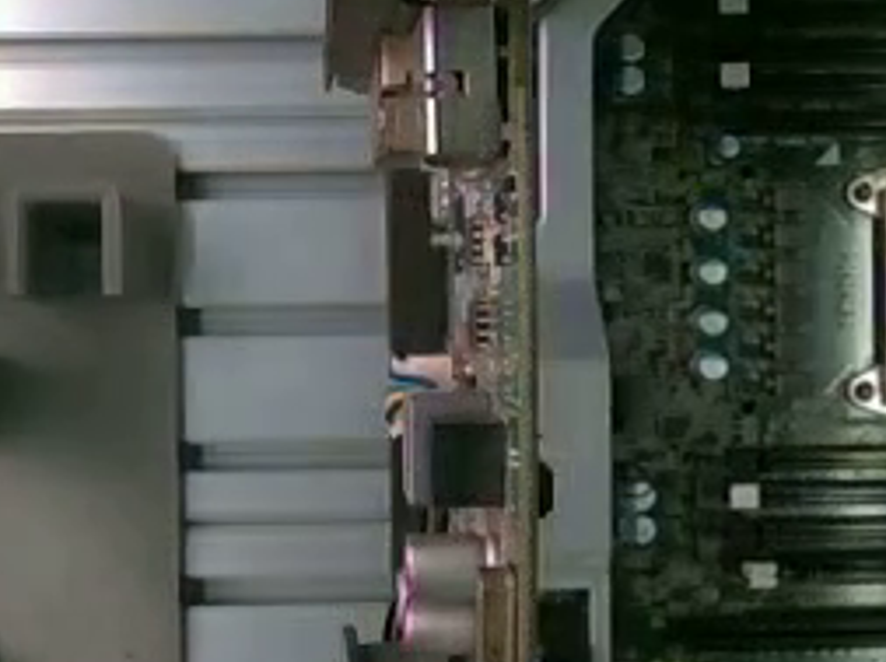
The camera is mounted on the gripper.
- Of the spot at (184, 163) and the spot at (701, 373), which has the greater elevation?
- The spot at (701, 373).
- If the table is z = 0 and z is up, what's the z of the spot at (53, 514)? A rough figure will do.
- Roughly 0 inches.
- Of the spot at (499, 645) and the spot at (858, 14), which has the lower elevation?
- The spot at (858, 14).
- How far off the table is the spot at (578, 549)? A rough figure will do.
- Roughly 6 inches.
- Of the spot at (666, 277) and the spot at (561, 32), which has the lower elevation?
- The spot at (666, 277).
